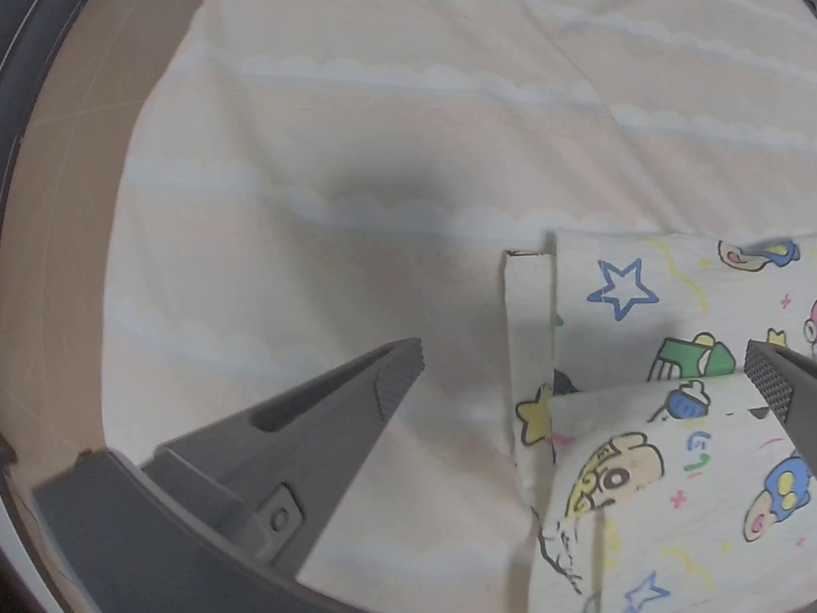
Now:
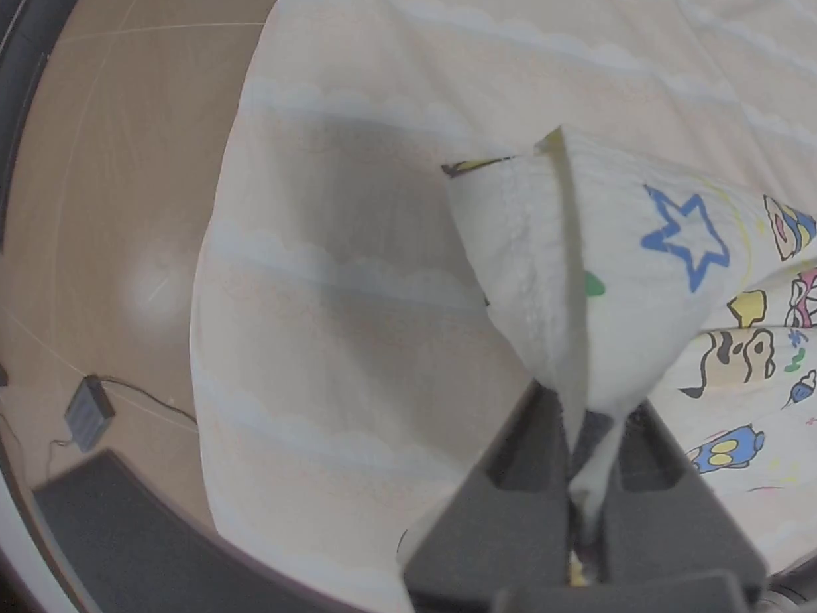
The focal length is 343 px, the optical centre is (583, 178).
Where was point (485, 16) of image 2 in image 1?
[308, 62]
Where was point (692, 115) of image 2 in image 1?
[542, 128]
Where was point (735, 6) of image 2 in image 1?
out of view
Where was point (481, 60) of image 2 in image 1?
[297, 109]
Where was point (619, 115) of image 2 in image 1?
[443, 143]
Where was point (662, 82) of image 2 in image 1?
[502, 96]
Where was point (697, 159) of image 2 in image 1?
[547, 180]
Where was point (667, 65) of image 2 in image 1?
[510, 76]
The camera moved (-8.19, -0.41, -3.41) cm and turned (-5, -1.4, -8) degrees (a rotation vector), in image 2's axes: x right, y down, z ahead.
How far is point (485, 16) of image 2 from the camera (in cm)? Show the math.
Same point in image 1: (308, 62)
Lens distortion: too large to triangulate
Estimated depth ≈ 18.7 cm
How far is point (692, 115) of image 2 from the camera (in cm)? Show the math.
Same point in image 1: (542, 128)
Lens distortion: small
With the camera's turn undone = (542, 128) rotated by (5, 1.4, 8) degrees = (559, 92)
Shift in x = 559 - 692 = -133 px
Pixels from centre = 559 - 583 = -24 px
Depth = (focal length · move right - pixels from centre · move ahead) / shift = (343 · (-8.19) - (-24) · (-3.41)) / (-133) = (-2809.17 - 81.84) / (-133) = -2891.01 / (-133) = 21.7 cm
